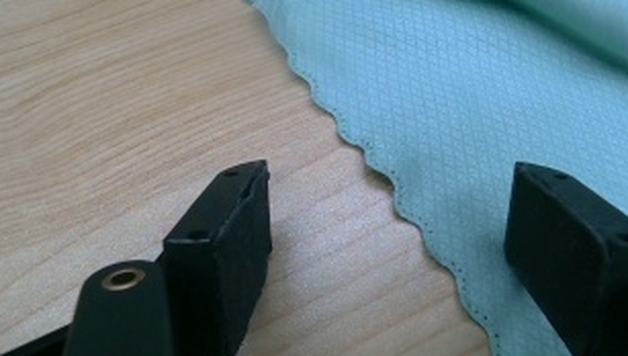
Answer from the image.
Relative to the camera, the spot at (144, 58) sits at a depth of 14.4 centimeters.
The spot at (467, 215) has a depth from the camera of 11.0 centimeters.
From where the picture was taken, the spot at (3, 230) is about 11.7 centimeters away.
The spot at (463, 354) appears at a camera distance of 9.4 centimeters.
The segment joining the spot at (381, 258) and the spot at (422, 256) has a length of 1.0 centimeters.
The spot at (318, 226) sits 11.2 centimeters from the camera.
